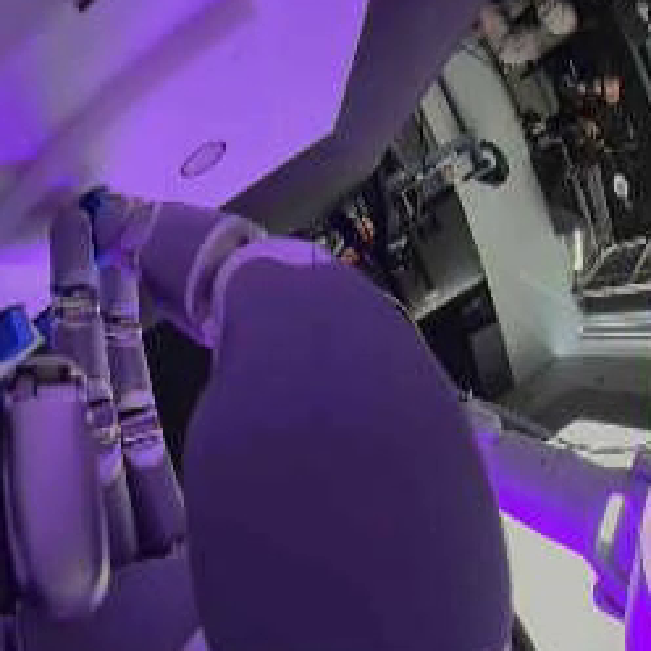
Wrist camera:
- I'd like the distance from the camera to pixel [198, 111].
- 10.8 centimetres
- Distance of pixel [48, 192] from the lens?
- 8.5 centimetres
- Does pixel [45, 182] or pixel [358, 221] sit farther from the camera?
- pixel [358, 221]
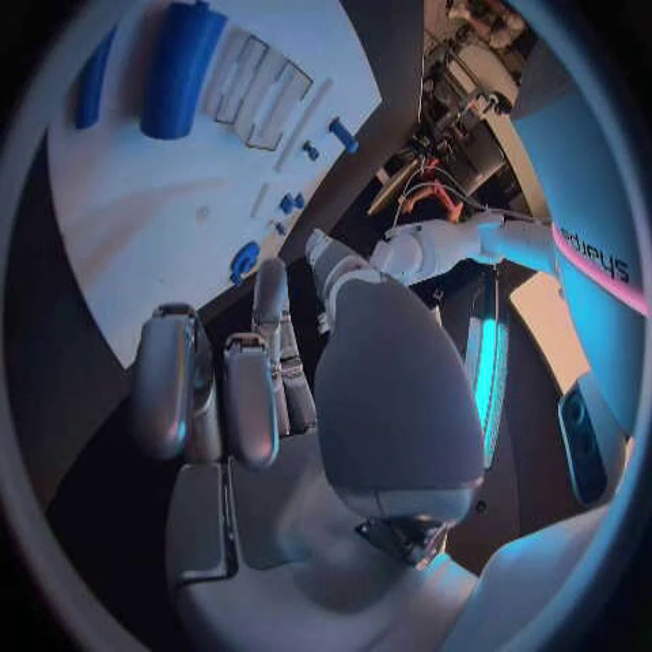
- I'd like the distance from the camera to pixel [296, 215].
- 37.0 centimetres
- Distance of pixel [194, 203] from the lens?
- 13.2 centimetres
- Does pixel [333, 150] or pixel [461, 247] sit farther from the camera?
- pixel [461, 247]
